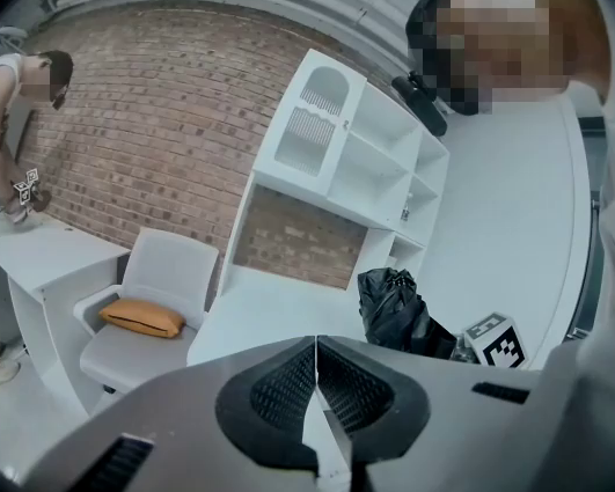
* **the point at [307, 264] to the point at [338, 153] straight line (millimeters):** 621
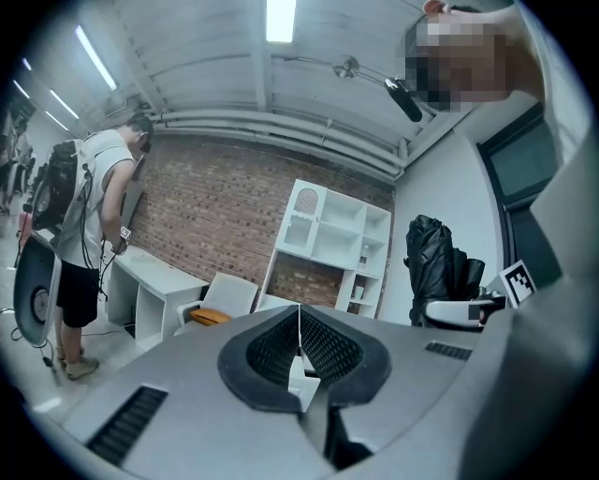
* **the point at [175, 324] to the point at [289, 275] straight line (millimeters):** 1078
